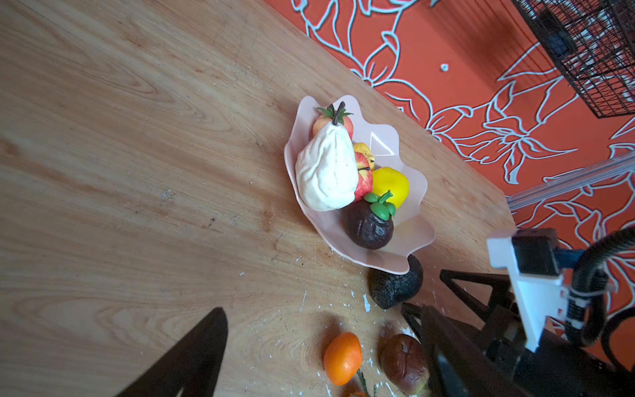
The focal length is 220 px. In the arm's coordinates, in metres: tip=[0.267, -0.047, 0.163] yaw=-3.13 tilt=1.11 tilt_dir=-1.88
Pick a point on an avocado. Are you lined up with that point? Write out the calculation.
Avocado: at (394, 285)
Going straight down, the gripper lands at: (233, 329)
Offset right in the picture ≈ 0.177 m
Offset up in the picture ≈ 0.044 m
Picture right, in the arm's axes = (cos(yaw), sin(yaw)) = (cos(-3.13), sin(-3.13)) = (-1.000, -0.012)
Picture up, in the arm's axes = (-sin(yaw), cos(yaw)) = (0.012, -1.000)
Move = offset right × picture right + offset up × picture up = 0.177 × (-1.000, -0.012) + 0.044 × (0.012, -1.000) = (-0.176, -0.046) m
New position = tip + move = (0.267, -0.047) + (-0.176, -0.046) = (0.091, -0.093) m
Length of the move = √((-0.176)² + (-0.046)²) = 0.182 m
Lined up (within 0.02 m)? 0.182 ≥ 0.02, so no
